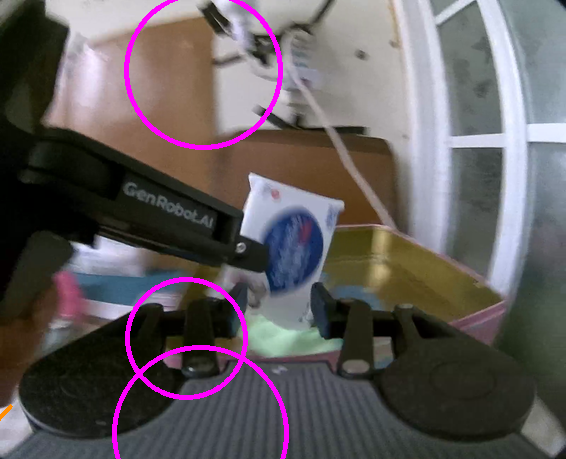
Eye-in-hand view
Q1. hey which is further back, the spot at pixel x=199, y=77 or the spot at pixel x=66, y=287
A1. The spot at pixel x=199, y=77

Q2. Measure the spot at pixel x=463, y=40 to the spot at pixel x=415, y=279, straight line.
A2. 413 millimetres

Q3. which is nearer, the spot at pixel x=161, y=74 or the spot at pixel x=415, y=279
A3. The spot at pixel x=415, y=279

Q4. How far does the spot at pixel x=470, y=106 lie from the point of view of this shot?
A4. 319 millimetres

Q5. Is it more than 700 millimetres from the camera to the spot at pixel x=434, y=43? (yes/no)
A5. No

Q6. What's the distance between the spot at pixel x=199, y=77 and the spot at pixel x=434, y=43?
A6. 471 millimetres

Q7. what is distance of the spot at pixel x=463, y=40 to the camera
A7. 275 millimetres

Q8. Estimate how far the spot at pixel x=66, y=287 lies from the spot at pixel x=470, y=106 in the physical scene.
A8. 690 millimetres

